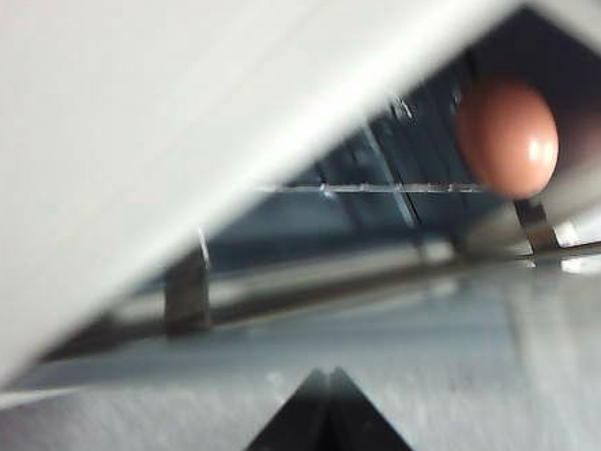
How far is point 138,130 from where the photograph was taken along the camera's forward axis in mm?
96

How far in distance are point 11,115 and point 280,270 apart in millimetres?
184

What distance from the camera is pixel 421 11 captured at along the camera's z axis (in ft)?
0.228

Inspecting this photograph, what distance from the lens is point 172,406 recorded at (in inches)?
9.45

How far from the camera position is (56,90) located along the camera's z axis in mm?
109

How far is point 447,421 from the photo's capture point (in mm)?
357

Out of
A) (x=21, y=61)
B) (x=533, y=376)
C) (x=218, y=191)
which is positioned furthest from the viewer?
(x=533, y=376)

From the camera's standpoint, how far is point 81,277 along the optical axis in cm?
11.2

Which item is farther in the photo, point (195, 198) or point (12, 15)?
point (12, 15)

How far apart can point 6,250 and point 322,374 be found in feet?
0.662

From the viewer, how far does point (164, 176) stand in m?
0.094

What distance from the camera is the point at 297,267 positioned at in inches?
11.93

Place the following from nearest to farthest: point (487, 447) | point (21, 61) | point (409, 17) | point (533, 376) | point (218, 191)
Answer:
1. point (409, 17)
2. point (218, 191)
3. point (21, 61)
4. point (487, 447)
5. point (533, 376)

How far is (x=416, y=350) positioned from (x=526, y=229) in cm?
9.8

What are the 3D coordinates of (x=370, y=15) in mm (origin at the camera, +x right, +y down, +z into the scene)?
(8, -24, 71)

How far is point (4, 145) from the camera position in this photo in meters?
0.122

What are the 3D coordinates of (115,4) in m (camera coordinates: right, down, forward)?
(-0.028, -0.034, 0.098)

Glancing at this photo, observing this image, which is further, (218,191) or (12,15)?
(12,15)

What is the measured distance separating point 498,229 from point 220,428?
0.712 feet

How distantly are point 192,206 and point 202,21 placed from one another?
26mm

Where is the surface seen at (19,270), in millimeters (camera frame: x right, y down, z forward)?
(-54, 9, 123)

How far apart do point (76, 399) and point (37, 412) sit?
0.014 meters
